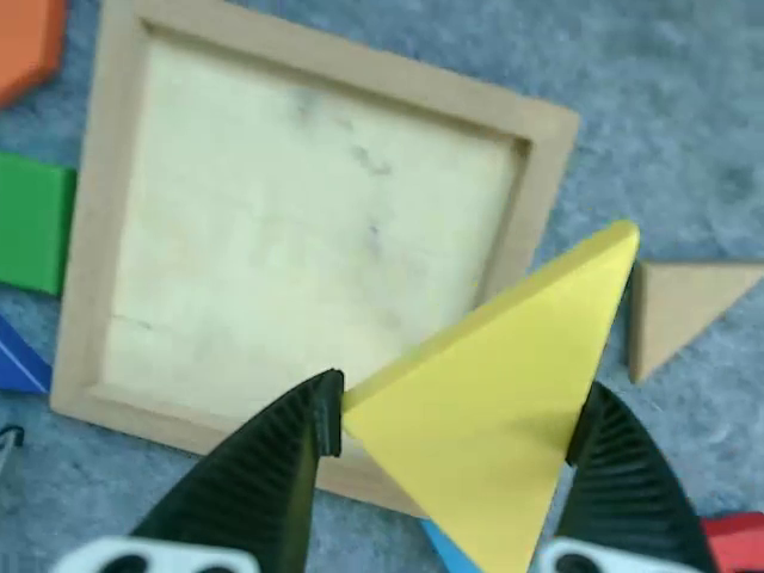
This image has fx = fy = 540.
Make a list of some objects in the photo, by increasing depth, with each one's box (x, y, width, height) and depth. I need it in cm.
1. orange block: [0, 0, 66, 107]; 13.3 cm
2. natural wood triangle block: [629, 261, 135, 121]; 14.3 cm
3. green block: [0, 153, 76, 142]; 14.3 cm
4. wooden square tray: [51, 0, 527, 452]; 14.7 cm
5. blue triangle block: [0, 318, 51, 76]; 15.3 cm

